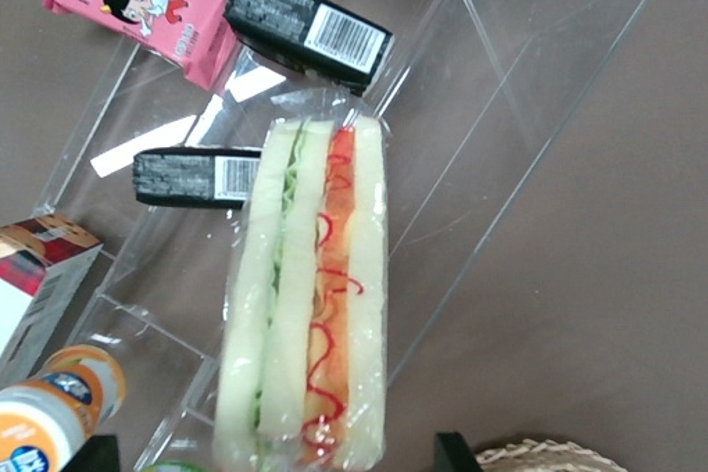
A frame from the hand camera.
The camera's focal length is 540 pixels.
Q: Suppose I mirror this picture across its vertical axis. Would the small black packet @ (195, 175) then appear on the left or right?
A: Right.
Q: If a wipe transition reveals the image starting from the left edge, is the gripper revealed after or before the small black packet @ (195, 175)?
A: After.
